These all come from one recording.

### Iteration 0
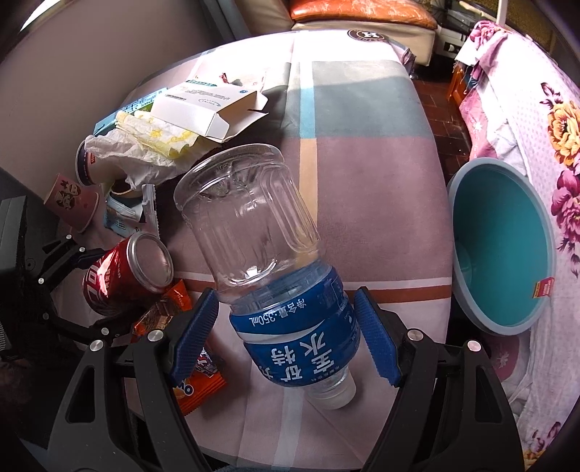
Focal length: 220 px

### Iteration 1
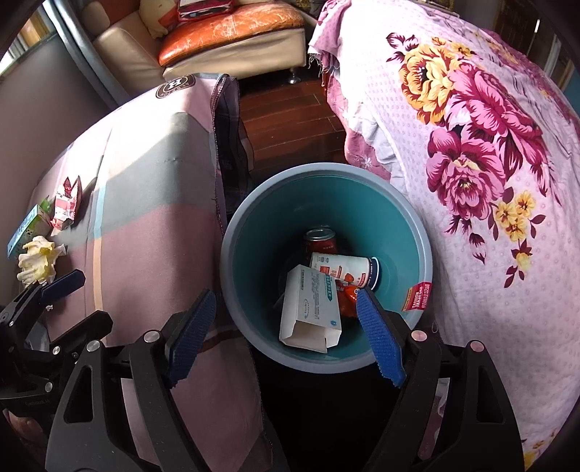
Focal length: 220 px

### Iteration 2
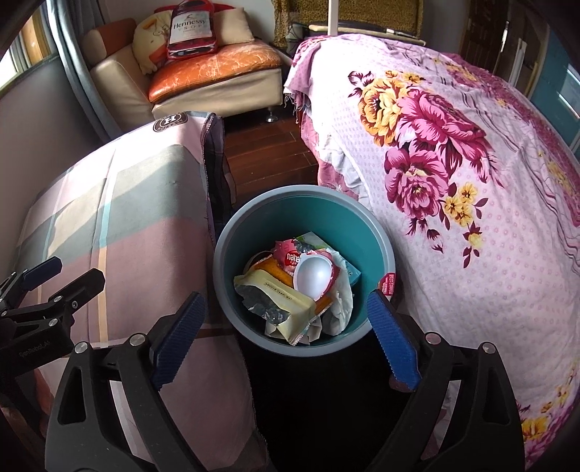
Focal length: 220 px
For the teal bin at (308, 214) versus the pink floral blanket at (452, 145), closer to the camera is the pink floral blanket.
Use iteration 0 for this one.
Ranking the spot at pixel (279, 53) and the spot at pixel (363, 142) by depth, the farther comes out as the spot at pixel (279, 53).
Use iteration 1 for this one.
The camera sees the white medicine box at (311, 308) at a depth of 26.3 cm.
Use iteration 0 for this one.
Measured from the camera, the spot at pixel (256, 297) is 9.2 cm away.
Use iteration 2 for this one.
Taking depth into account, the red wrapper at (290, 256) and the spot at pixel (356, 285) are 12.8 cm apart.
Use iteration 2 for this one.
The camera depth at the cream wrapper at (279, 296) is 28.0 cm.
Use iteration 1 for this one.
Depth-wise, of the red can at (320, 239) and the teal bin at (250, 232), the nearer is the teal bin.
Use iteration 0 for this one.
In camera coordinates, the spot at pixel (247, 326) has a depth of 9.3 cm.
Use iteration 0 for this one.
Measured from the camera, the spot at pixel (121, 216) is 18.7 cm away.
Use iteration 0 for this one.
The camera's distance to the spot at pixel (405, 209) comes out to 16.0 cm.
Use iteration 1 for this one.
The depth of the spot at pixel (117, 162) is 24.6 cm.
